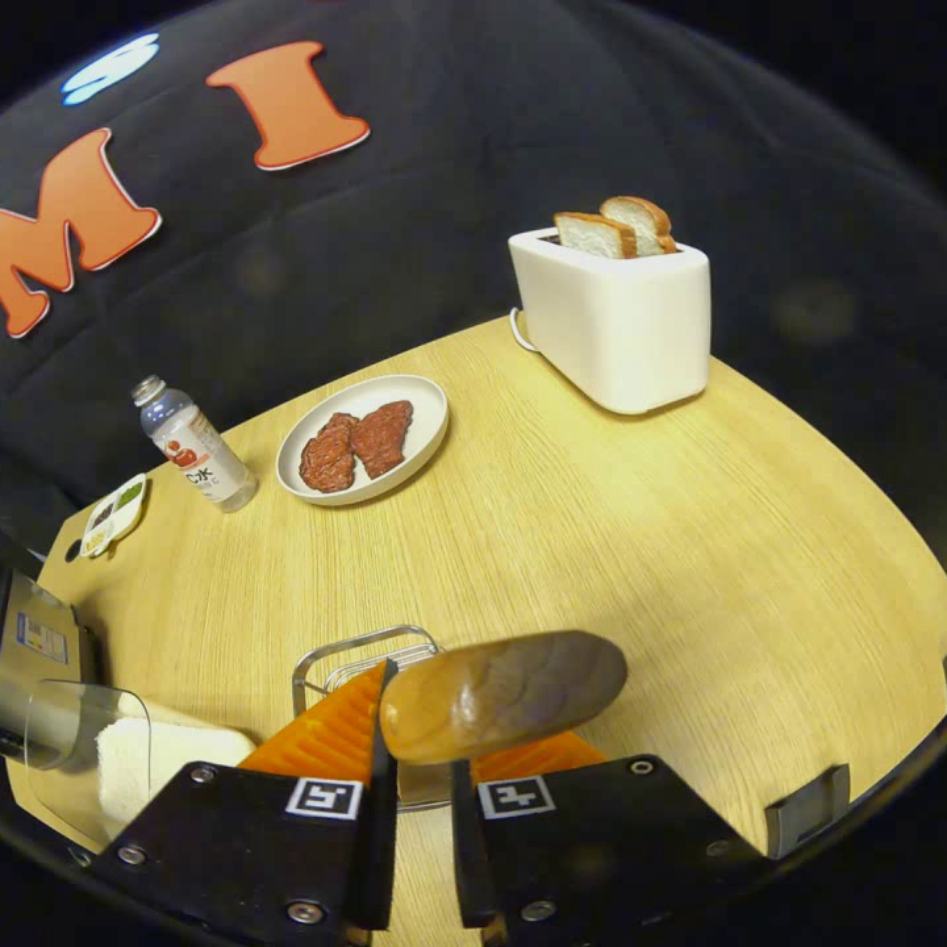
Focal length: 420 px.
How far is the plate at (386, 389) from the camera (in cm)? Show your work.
Physical size ~ 20.6 cm
Edge pixels: (280, 483), (446, 400)
Size in pixels = sqrt((446 - 280)**2 + (483 - 400)**2) = 186 px
Depth = focal length * physical size / size in pixels = 420 * 20.6 / 186 = 46.5 cm
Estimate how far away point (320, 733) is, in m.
0.094
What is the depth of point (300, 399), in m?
0.621
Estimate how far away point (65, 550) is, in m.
0.617
